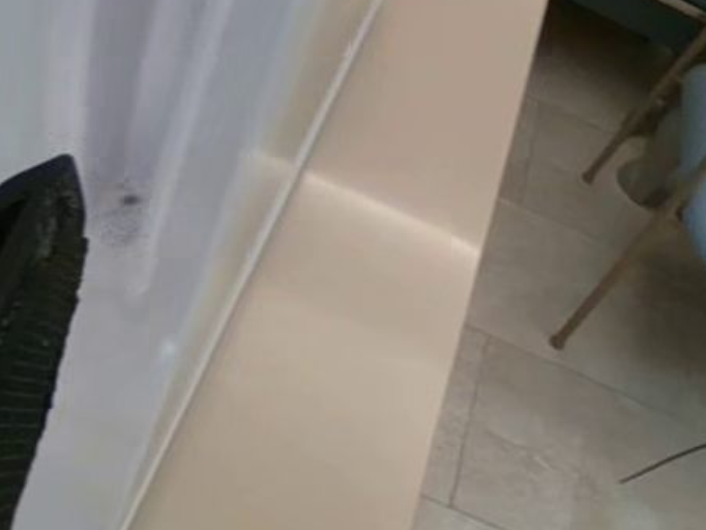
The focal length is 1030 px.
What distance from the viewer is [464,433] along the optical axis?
5.350ft

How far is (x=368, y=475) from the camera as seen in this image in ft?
1.226

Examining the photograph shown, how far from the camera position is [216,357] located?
0.382 metres

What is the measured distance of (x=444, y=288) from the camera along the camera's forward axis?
1.457 feet

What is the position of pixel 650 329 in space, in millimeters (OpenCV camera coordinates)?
(575, 121, 1988)

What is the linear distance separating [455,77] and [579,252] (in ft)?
5.040

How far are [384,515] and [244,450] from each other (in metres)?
0.054

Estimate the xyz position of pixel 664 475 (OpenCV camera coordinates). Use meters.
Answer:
(0.538, 0.361, 1.784)

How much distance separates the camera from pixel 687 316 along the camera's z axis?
2060mm

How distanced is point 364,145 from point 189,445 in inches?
7.33

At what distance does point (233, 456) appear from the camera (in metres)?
0.359

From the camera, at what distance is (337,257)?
43.4 centimetres

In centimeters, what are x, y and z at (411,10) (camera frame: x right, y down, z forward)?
(3.3, -14.3, 56.9)

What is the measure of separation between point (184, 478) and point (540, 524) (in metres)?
1.347

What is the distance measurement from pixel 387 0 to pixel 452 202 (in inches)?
5.62

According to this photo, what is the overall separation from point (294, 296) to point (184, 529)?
11.0 cm

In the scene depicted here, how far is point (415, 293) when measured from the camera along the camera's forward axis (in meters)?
0.437

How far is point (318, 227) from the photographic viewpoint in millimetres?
441
